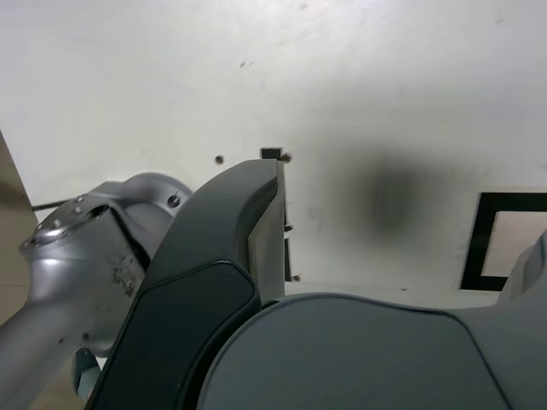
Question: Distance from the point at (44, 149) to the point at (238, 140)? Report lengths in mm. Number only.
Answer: 213

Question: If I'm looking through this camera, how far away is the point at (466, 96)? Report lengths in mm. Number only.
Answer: 249

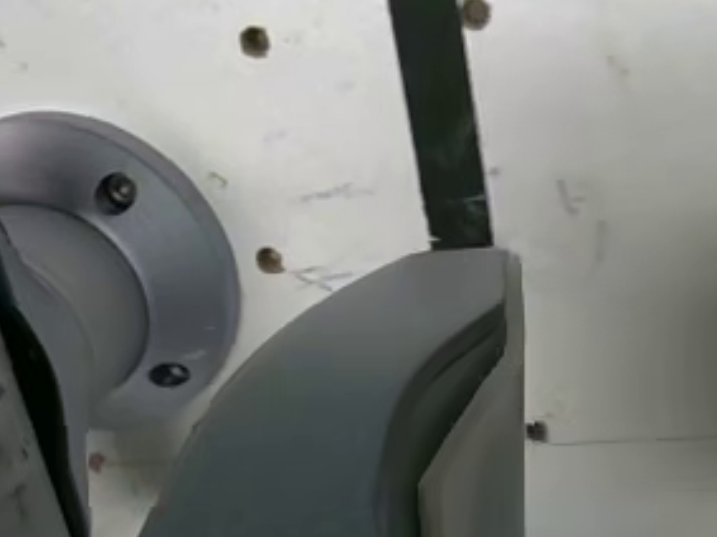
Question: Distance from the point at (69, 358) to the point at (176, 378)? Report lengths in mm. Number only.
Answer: 72

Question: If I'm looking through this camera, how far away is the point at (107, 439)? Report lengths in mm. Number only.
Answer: 361

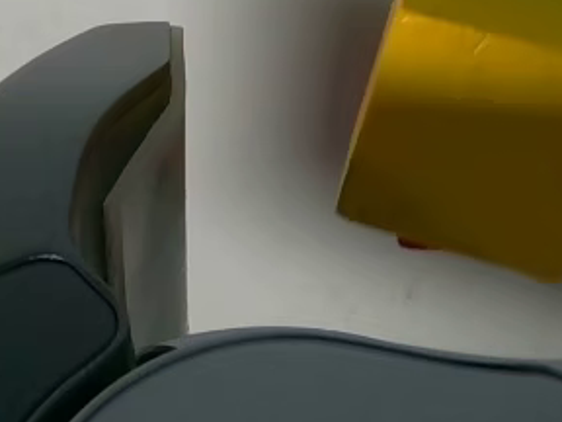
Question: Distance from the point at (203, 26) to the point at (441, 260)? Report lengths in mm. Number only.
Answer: 99

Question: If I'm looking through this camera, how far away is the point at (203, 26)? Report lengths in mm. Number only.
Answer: 206

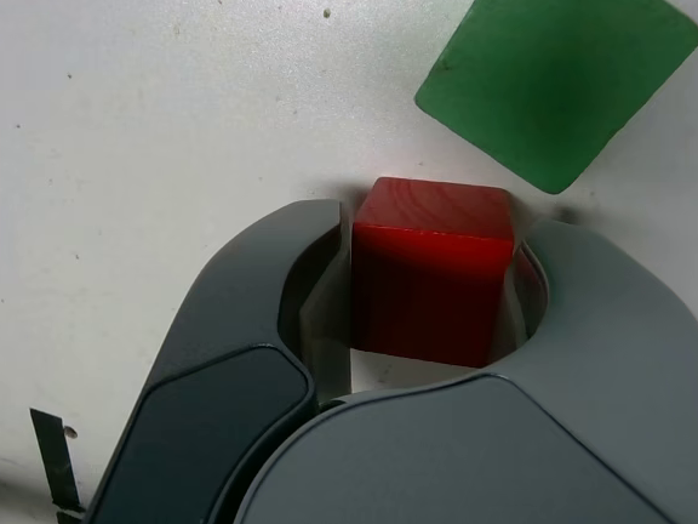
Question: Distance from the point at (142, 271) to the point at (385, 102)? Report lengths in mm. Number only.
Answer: 116

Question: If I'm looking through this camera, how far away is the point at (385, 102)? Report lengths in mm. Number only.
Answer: 136

